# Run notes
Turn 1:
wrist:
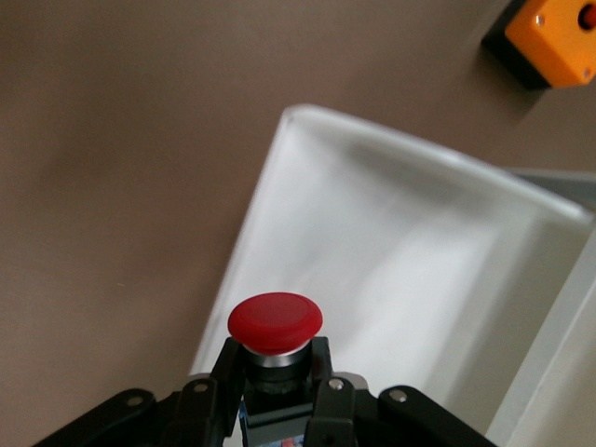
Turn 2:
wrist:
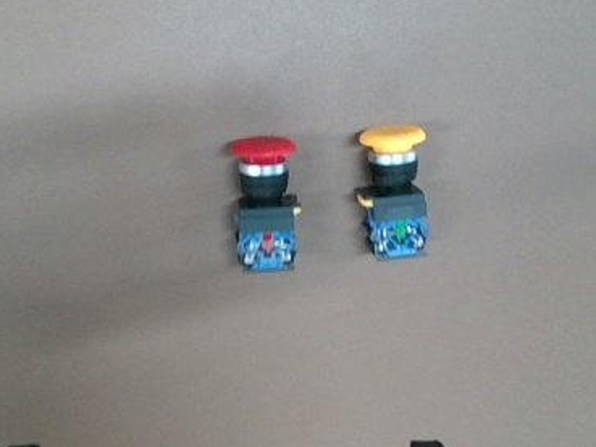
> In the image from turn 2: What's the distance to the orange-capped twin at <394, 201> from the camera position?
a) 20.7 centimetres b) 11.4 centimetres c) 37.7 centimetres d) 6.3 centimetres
c)
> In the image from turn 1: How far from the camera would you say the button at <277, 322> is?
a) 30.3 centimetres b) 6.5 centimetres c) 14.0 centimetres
c)
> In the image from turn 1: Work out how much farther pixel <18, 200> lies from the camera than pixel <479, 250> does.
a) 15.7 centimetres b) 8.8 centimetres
b)
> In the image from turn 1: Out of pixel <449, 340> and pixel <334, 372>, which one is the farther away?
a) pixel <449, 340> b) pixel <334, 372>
a)
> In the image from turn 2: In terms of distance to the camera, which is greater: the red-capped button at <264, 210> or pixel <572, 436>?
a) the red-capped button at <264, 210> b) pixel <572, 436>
b)
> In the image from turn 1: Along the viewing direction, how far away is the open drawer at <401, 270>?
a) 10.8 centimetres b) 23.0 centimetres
b)
